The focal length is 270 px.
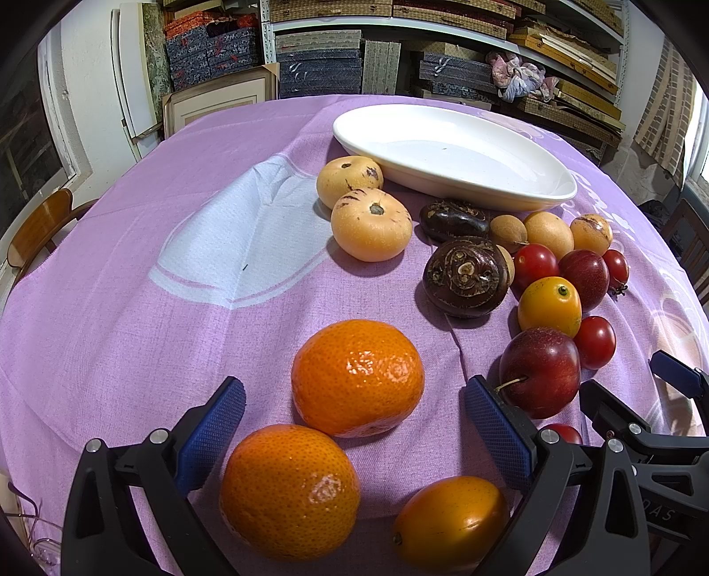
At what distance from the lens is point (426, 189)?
0.175 m

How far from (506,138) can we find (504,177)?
0.348 ft

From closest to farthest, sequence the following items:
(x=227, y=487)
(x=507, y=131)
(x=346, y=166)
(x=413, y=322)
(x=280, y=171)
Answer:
1. (x=227, y=487)
2. (x=413, y=322)
3. (x=346, y=166)
4. (x=280, y=171)
5. (x=507, y=131)

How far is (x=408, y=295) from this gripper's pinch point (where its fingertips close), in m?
0.051

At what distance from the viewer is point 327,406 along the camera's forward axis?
8.2cm

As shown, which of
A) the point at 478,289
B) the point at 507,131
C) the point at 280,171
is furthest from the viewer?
the point at 507,131

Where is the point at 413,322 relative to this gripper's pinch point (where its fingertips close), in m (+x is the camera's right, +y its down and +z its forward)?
(0.030, -0.024, 0.007)

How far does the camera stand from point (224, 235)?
165mm

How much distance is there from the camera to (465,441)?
0.099 metres

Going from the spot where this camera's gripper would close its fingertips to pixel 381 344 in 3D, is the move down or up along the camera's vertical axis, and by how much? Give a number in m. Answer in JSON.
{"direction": "up", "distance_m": 0.021}

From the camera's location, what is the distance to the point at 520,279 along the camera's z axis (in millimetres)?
138

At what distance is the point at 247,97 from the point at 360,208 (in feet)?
4.246

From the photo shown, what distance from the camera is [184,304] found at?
0.130 metres

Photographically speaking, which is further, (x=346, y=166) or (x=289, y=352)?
(x=346, y=166)

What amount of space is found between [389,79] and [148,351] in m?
1.412

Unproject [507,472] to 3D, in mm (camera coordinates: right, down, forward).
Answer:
(49, 55, 66)

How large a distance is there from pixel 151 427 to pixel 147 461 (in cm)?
6.3

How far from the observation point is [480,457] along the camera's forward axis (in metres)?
0.093

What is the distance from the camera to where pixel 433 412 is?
108 mm

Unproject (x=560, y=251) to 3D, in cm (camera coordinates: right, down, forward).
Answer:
(14.6, -3.6, 15.1)

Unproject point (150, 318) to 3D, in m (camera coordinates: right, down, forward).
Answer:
(-0.118, 0.009, 0.124)

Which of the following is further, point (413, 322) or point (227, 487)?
point (413, 322)

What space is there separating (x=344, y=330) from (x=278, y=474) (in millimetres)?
52

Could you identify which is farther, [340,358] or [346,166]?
[346,166]

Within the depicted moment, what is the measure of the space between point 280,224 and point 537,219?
18.7cm

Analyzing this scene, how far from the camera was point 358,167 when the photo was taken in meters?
0.163

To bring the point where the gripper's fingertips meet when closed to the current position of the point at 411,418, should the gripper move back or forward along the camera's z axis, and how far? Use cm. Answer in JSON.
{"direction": "back", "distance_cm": 2.3}
